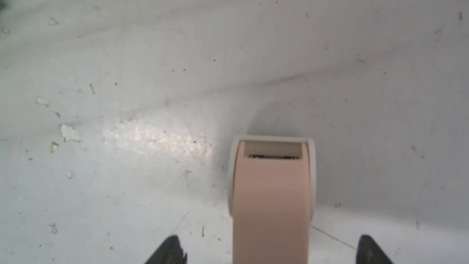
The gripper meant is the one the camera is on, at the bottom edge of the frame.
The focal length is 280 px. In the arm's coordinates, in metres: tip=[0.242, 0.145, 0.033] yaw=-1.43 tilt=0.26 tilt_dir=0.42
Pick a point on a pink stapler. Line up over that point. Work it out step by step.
Pink stapler: at (272, 184)
Going straight down, the gripper lands at: (270, 251)
Gap right in the image ≈ 0.000 m
Gap up in the image ≈ 0.024 m
Image right, in the arm's axes = (cos(yaw), sin(yaw)) = (cos(-1.43), sin(-1.43)) = (0.140, -0.990)
Image up, in the arm's axes = (-sin(yaw), cos(yaw)) = (0.990, 0.140)
Move = gap right × image right + gap up × image up = 0.000 × (0.140, -0.990) + 0.024 × (0.990, 0.140) = (0.024, 0.003) m
New position = tip + move = (0.242, 0.145) + (0.024, 0.003) = (0.266, 0.148) m
Length of the move = √(0.024² + 0.003²) = 0.024 m
Lined up already (within 0.02 m)? 0.024 ≥ 0.02, so no
